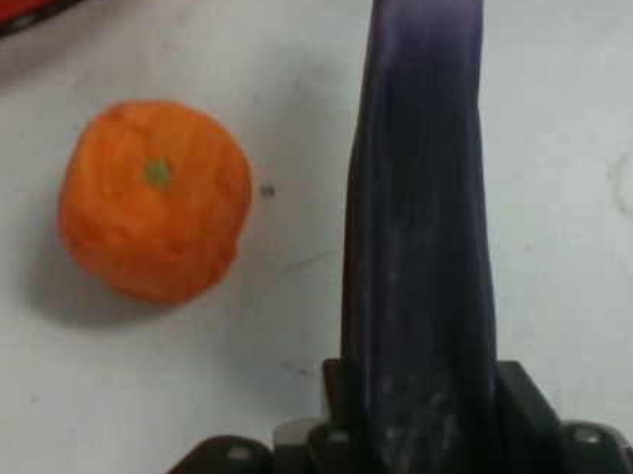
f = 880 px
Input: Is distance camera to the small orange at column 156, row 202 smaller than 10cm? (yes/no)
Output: no
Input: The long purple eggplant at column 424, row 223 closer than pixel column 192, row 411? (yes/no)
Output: yes
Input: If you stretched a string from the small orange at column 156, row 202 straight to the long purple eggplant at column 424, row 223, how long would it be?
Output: 9.5cm
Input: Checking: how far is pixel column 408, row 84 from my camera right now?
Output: 19.7cm
